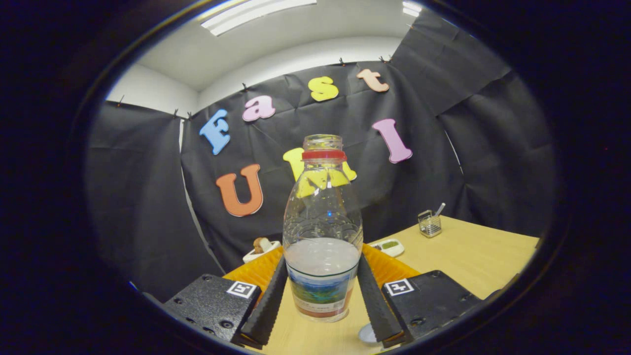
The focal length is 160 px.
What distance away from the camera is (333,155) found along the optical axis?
9.9 centimetres

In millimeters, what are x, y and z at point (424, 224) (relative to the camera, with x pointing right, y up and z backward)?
(426, -190, -543)

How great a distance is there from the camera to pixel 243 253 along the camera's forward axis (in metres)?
0.812

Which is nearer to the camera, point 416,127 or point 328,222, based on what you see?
point 328,222

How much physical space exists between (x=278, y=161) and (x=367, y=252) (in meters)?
0.831

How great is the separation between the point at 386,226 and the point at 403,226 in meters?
0.110

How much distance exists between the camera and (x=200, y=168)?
87.8 centimetres

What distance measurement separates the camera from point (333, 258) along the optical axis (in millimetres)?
92

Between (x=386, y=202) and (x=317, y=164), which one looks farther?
(x=386, y=202)

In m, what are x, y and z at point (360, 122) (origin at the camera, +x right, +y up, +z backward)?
(0.239, 0.421, -0.878)

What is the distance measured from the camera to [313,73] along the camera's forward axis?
0.954 meters

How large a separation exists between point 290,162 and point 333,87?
0.687 m

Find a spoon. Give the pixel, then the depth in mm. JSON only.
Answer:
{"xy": [440, 209], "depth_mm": 494}

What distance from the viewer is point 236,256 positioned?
32.10 inches

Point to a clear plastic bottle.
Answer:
(323,231)

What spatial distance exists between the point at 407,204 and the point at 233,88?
1.789m

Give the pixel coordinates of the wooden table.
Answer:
[473,256]

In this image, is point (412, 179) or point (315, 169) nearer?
point (315, 169)

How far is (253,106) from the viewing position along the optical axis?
942 millimetres

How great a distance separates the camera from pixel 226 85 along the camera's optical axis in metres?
1.144
